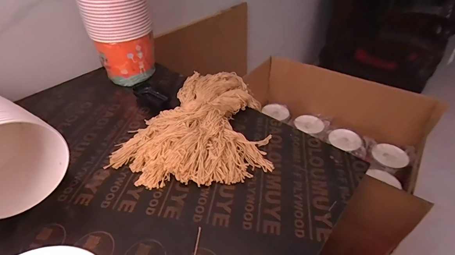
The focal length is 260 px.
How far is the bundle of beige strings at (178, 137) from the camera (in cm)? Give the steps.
Opposite edges: (103, 167), (273, 167)
Actual size ≈ 37.8 cm
Size in the image = 273 - 103 = 170 px
Distance = focal length · actual size / size in the image = 260 · 37.8 / 170 = 57.8 cm
